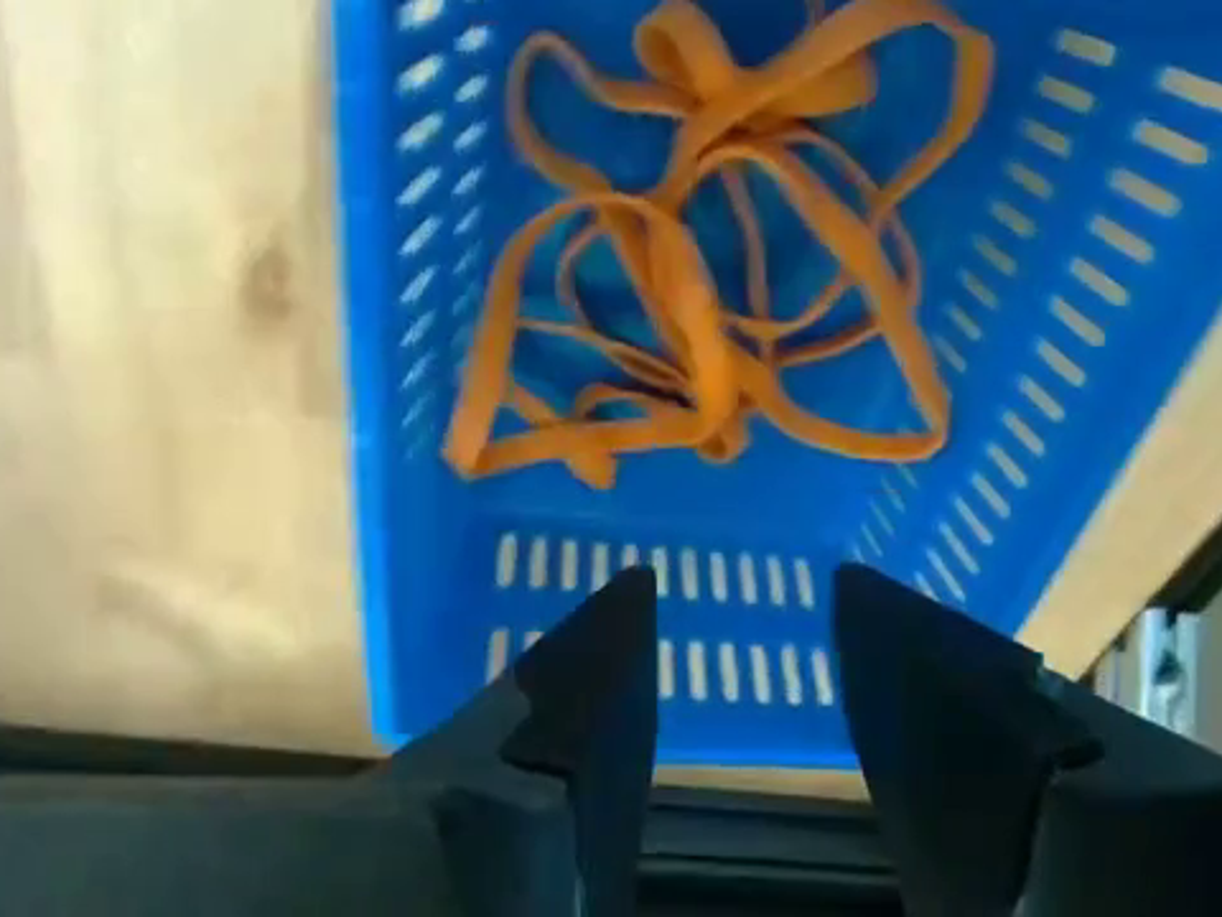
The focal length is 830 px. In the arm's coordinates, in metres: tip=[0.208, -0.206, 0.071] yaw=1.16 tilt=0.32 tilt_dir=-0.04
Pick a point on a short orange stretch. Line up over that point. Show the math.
Short orange stretch: pixel (711, 383)
Where the gripper would land: (682, 389)
Offset right in the image: about 0.005 m
Offset up in the image: about 0.003 m
Image right, in the arm's axes = (cos(yaw), sin(yaw)) = (cos(1.16), sin(1.16)) = (0.399, 0.917)
Image up, in the arm's axes = (-sin(yaw), cos(yaw)) = (-0.917, 0.399)
Move = offset right * image right + offset up * image up = 0.005 * (0.399, 0.917) + 0.003 * (-0.917, 0.399) = (-0.001, 0.006) m
Goal = tip + move = (0.208, -0.206) + (-0.001, 0.006) = (0.207, -0.200) m
Length of the move = sqrt((-0.001)^2 + 0.006^2) = 0.006 m
Lined up before moving (within 0.02 m)? 0.006 < 0.02, so yes
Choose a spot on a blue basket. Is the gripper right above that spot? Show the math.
Blue basket: pixel (1106, 202)
Where the gripper would land: (682, 389)
Offset right in the image: about 0.062 m
Offset up in the image: about 0.038 m
Image right, in the arm's axes = (cos(yaw), sin(yaw)) = (cos(1.16), sin(1.16)) = (0.399, 0.917)
Image up, in the arm's axes = (-sin(yaw), cos(yaw)) = (-0.917, 0.399)
Move = offset right * image right + offset up * image up = 0.062 * (0.399, 0.917) + 0.038 * (-0.917, 0.399) = (-0.010, 0.072) m
Goal = tip + move = (0.208, -0.206) + (-0.010, 0.072) = (0.198, -0.134) m
Length of the move = sqrt((-0.010)^2 + 0.072^2) = 0.073 m
Lined up (within 0.02 m)? 0.073 >= 0.02, so no
